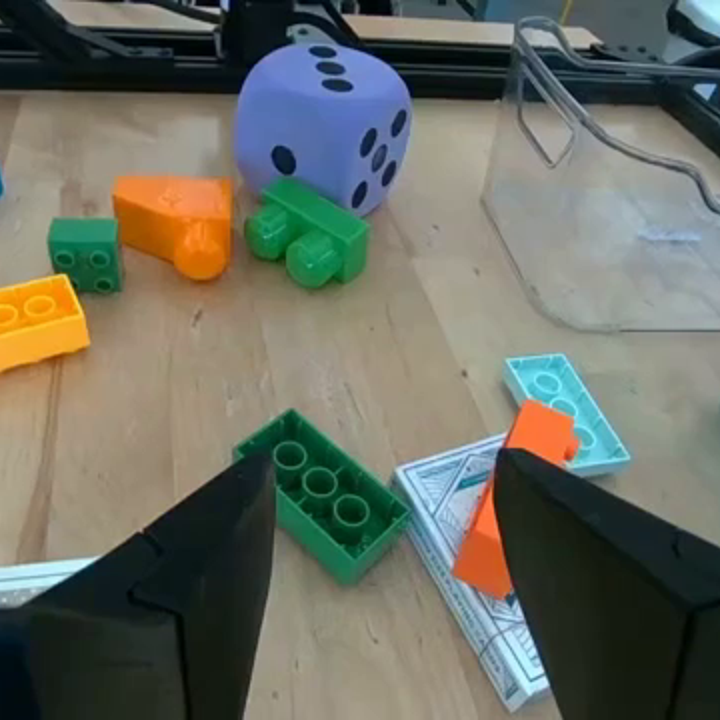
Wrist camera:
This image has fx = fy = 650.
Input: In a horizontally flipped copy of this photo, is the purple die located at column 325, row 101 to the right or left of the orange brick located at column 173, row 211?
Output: Left.
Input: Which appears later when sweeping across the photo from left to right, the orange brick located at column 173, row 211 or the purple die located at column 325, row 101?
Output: The purple die.
